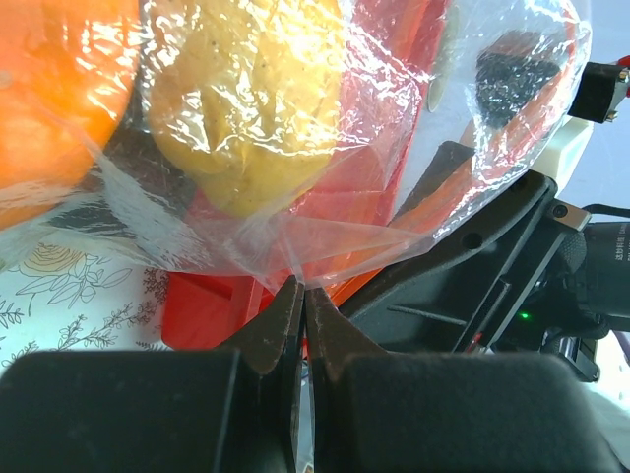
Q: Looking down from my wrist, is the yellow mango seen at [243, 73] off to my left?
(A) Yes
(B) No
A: A
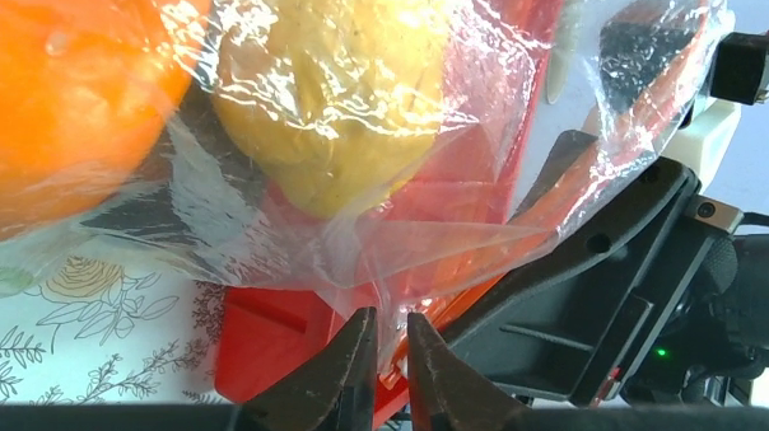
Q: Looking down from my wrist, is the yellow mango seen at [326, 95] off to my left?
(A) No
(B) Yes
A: B
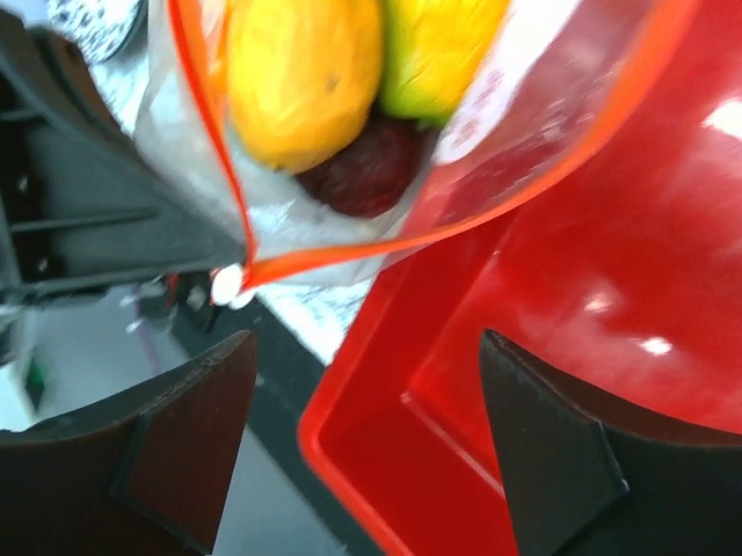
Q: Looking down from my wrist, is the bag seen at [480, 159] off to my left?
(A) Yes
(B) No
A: B
